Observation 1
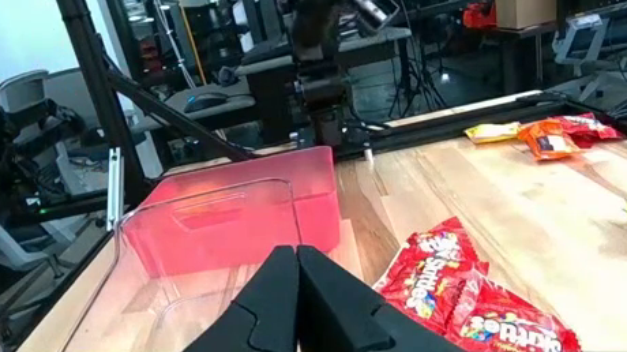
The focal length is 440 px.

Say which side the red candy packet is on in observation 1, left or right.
Right.
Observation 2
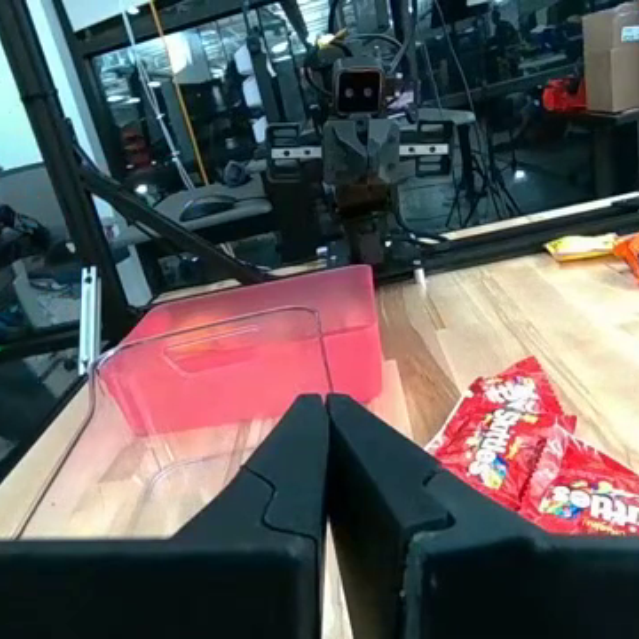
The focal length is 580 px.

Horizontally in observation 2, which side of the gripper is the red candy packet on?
Right.
